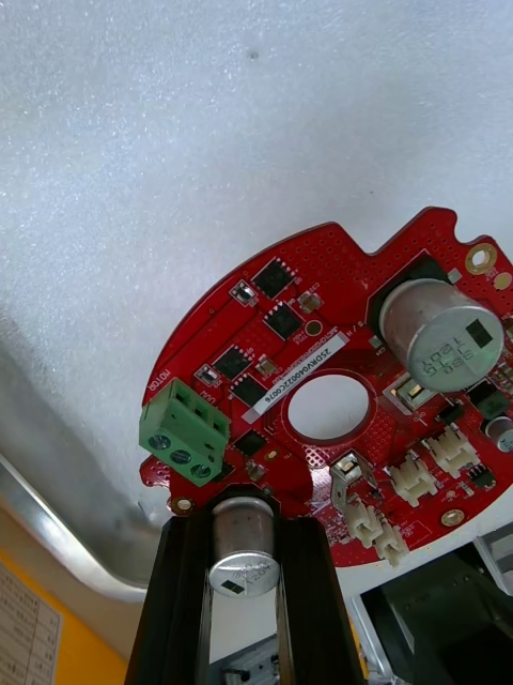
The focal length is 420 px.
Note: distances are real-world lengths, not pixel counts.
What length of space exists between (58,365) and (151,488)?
0.210 ft

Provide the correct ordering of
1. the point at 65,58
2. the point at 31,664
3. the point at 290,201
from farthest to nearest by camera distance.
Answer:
the point at 31,664, the point at 290,201, the point at 65,58

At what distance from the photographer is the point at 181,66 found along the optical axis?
0.369 ft

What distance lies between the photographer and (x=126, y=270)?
13.3 centimetres

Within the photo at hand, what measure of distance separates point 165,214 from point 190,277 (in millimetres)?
22

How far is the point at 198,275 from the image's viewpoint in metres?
0.14

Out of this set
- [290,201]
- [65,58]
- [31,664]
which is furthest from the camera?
[31,664]

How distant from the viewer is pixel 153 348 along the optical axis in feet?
0.47

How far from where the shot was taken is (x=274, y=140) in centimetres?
12.6

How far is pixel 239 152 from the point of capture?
0.411ft

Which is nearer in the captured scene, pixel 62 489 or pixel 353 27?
pixel 353 27

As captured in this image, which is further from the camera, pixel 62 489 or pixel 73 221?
pixel 62 489

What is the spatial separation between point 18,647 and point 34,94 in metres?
0.20

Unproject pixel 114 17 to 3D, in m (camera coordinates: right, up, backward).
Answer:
(-0.033, 0.079, -0.105)

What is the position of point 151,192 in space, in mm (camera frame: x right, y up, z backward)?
(-28, 42, -125)

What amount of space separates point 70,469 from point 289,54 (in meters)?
0.15

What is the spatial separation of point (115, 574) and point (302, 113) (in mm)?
173

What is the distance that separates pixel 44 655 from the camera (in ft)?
0.57

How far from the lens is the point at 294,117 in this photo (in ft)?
0.41

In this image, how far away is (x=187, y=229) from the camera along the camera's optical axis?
13.2 cm

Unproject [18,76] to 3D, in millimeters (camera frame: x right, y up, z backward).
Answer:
(-58, 65, -105)
